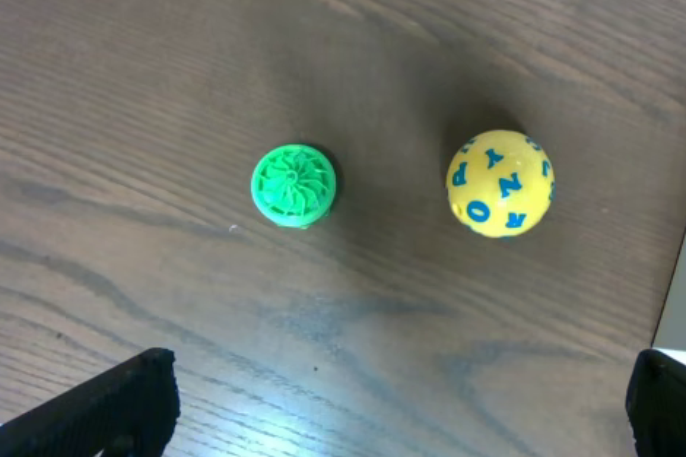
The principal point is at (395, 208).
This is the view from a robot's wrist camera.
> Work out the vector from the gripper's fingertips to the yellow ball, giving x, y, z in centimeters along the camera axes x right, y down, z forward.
(5.9, -5.4, 16.8)
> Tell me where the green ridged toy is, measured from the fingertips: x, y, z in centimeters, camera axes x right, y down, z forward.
(-6.1, -4.9, 19.4)
